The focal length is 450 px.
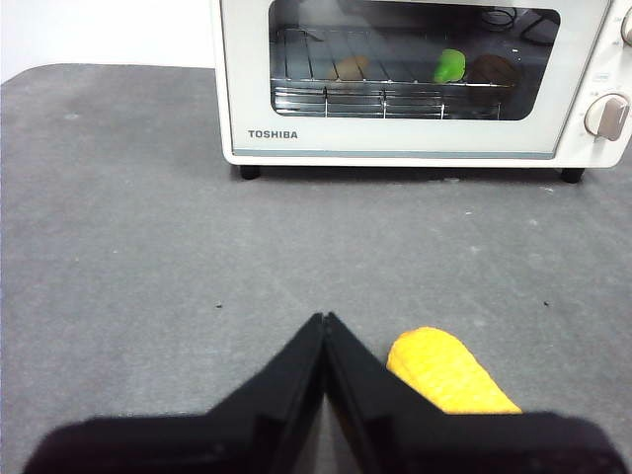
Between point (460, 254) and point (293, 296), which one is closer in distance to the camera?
point (293, 296)

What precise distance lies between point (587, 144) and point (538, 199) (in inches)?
2.47

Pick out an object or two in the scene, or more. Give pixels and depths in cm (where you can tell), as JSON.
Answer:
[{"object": "wire rack", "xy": [384, 95]}, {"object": "yellow corn cob", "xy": [445, 370], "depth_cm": 21.0}]

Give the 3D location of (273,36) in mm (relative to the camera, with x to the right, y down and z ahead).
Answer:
(-38, -152, 338)

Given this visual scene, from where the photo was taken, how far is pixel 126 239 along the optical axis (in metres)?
0.343

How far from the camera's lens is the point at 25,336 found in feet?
0.865

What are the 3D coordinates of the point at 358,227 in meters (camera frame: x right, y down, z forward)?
(0.029, -0.008, 0.373)

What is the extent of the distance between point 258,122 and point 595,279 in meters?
0.291

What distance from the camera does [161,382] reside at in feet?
0.802

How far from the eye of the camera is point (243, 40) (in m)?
0.335

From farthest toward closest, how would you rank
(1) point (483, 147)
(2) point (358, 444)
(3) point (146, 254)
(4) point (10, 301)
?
(1) point (483, 147) → (3) point (146, 254) → (4) point (10, 301) → (2) point (358, 444)

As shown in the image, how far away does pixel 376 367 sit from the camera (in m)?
0.095

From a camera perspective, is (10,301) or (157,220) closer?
(10,301)

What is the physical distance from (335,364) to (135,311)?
0.222m

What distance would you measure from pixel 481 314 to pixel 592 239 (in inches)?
5.94

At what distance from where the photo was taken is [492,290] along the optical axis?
0.318m

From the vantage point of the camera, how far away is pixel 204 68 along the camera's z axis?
0.703 metres

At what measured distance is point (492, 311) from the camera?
302 mm
